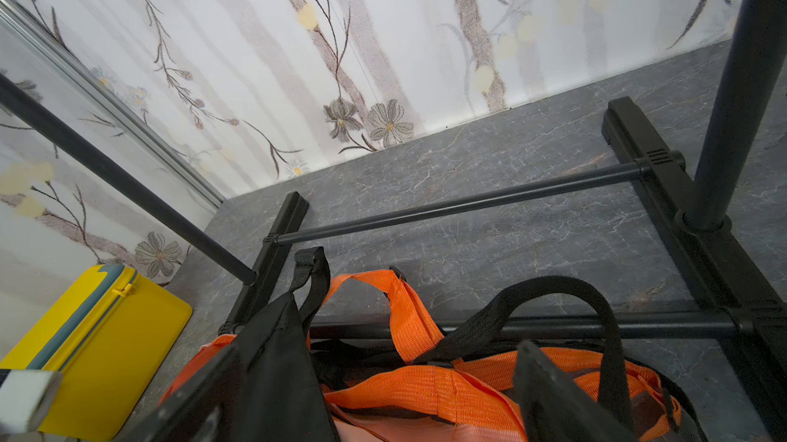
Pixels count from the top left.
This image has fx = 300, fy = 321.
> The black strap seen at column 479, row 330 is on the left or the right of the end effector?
Right.
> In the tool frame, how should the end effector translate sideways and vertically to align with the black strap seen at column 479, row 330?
Right 9.7 cm, down 13.9 cm.
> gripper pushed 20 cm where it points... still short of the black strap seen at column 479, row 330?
No.
